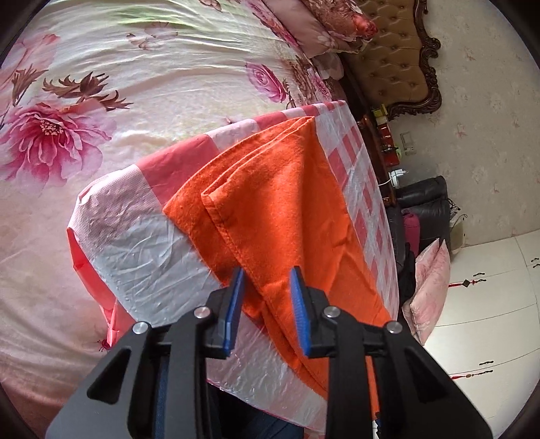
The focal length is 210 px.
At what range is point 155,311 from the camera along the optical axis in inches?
3.36

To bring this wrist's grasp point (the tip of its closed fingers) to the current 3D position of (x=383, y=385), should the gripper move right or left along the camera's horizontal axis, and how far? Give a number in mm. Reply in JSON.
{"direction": "right", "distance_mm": 41}

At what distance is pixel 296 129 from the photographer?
17.9 cm

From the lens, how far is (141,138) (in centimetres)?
19.8

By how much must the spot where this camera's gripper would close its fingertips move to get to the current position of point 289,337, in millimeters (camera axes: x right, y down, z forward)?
(17, 55, 16)

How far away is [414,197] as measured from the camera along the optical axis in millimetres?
1164

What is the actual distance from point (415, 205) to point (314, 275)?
138.7cm

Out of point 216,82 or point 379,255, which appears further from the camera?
point 379,255

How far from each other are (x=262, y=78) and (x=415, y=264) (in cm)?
121.4

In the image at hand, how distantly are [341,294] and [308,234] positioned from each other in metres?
0.095

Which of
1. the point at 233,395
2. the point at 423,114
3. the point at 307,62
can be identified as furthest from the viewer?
the point at 423,114

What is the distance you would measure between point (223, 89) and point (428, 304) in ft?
4.579

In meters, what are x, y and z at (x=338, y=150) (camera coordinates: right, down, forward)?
(0.111, -0.115, 0.308)

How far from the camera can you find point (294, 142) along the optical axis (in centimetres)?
17.2

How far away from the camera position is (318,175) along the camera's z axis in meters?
0.216

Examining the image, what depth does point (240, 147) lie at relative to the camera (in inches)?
5.54

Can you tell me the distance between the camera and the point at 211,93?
28.4cm

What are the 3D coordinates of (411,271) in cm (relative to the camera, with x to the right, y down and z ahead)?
(79.2, 27.0, 94.1)

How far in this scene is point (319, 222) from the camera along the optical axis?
0.205 metres

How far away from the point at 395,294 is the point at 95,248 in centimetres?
81.4

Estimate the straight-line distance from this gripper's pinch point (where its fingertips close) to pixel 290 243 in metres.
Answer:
0.032

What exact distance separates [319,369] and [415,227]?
122.4cm

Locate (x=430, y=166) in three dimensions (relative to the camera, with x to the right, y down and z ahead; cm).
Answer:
(122.6, -42.7, 119.6)

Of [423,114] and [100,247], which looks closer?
[100,247]

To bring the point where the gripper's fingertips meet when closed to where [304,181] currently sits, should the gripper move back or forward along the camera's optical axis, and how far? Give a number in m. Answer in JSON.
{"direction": "forward", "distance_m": 0.052}

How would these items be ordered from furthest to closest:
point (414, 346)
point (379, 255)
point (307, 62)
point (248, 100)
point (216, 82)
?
point (307, 62)
point (379, 255)
point (248, 100)
point (216, 82)
point (414, 346)
